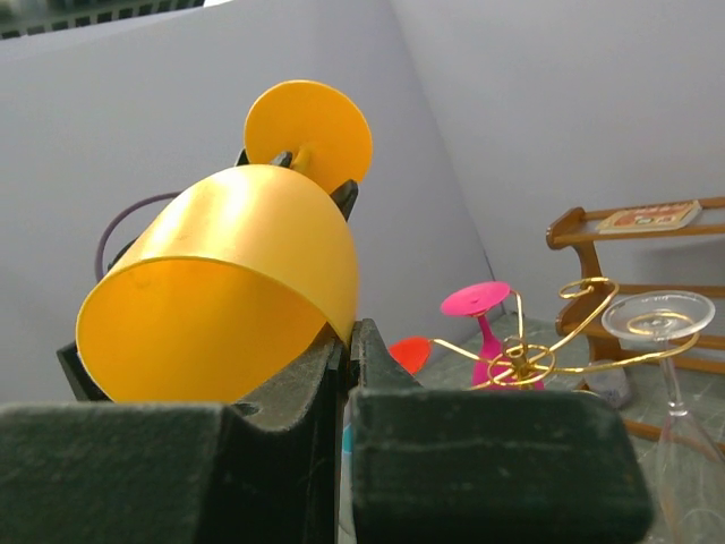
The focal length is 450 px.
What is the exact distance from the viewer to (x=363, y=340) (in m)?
0.12

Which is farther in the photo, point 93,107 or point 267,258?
point 93,107

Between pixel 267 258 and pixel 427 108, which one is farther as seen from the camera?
pixel 427 108

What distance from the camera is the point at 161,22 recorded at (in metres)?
0.78

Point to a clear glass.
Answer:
[657, 317]

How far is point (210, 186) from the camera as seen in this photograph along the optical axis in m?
0.14

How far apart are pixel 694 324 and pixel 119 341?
12.91 inches

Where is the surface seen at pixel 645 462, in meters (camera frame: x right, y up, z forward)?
(0.374, -0.265, 0.601)

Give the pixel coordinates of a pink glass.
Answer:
[476,300]

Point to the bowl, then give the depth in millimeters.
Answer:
(227, 283), 188 millimeters

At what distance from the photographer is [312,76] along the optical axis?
2.977 ft

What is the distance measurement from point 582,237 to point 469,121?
0.43 meters

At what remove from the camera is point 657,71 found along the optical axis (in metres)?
0.62

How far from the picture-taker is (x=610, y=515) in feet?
0.10

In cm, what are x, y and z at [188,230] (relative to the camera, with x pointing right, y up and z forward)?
(-5.1, 1.1, 12.4)

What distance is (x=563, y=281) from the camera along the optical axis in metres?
0.95

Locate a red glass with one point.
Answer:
[411, 354]

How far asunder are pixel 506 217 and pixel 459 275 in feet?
0.62

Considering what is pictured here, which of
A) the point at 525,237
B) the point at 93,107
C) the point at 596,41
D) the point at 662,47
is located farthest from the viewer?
the point at 525,237

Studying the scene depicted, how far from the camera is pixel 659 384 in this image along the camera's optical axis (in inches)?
28.25

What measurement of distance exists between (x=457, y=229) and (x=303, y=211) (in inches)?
38.69
